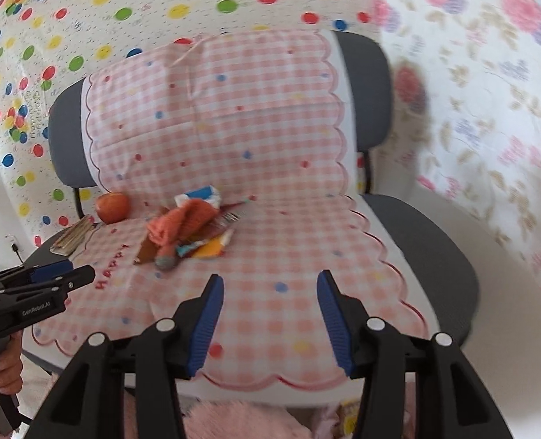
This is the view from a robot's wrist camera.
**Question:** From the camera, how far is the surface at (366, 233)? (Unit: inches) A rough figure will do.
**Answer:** 14 inches

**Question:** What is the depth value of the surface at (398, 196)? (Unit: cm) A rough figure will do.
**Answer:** 71 centimeters

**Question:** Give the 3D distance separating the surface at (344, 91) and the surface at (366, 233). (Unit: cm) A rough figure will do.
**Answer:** 28 centimeters

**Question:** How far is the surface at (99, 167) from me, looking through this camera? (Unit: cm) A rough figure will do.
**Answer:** 43 centimeters

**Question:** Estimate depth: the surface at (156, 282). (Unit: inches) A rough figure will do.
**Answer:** 11 inches

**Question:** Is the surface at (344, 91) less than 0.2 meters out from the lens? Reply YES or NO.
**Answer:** NO

